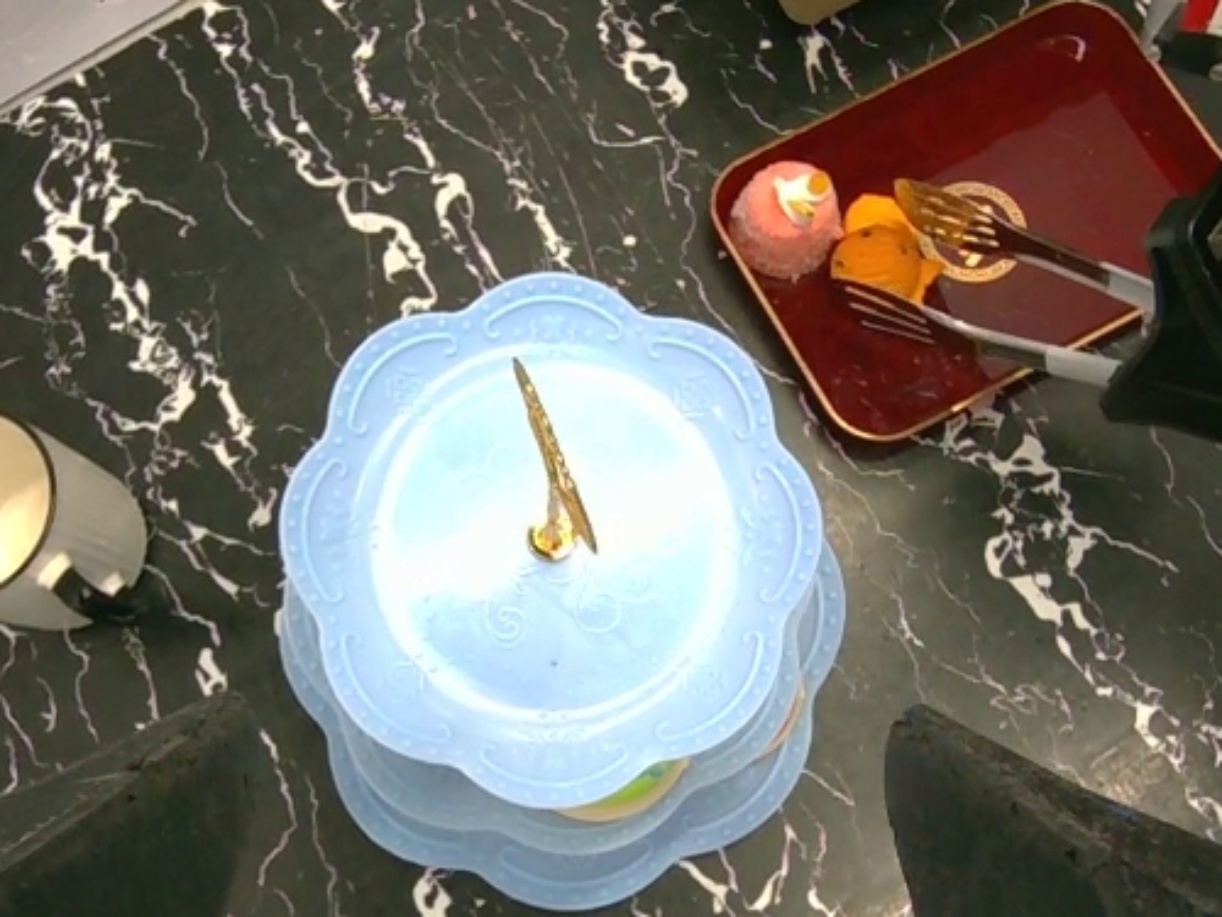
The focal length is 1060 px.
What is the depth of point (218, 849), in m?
0.134
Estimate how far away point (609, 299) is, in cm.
32.5
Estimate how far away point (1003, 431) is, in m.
0.525
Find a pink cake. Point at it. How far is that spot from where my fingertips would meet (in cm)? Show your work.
Where the fingertips would meet: pixel (567, 711), depth ≈ 14.9 cm
Pink cake: pixel (788, 209), depth ≈ 51.6 cm
Forward = object depth - fingertip depth = 51.6 - 14.9 = 36.7 cm
Right of the fingertips ≈ 10.2 cm
Down from the fingertips ≈ -20.1 cm
Distance = sqrt(forward^2 + right^2 + down^2) = sqrt(36.7^2 + 10.2^2 + (-20.1)^2) = 43.1 cm
